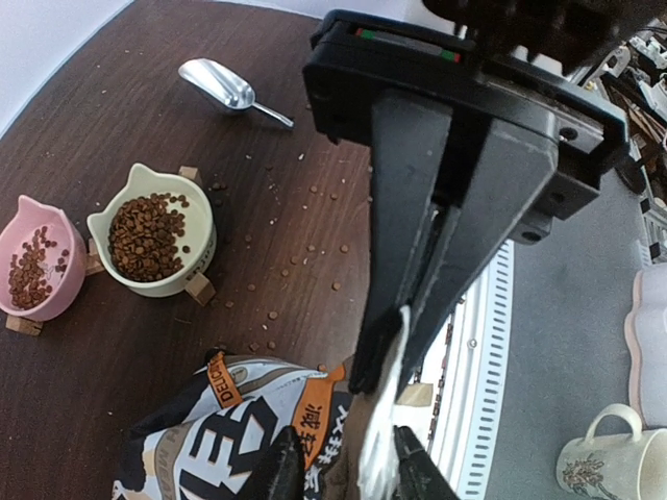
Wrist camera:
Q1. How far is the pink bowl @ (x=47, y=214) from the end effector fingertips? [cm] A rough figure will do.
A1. 41cm

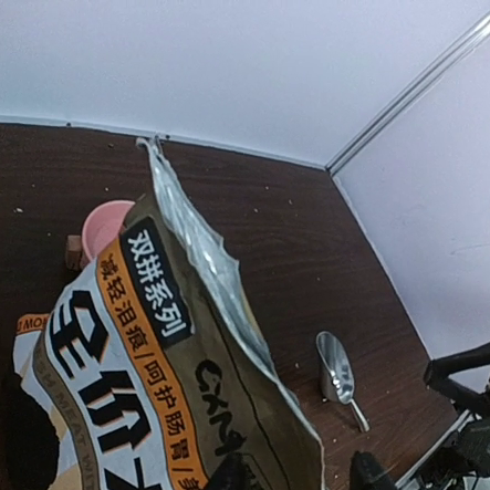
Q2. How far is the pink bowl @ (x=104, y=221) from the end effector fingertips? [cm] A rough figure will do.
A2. 42cm

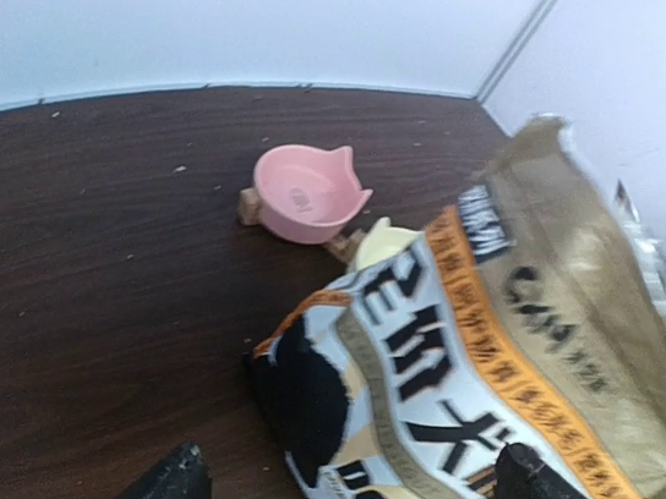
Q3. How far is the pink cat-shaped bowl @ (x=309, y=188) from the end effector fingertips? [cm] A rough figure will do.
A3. 44cm

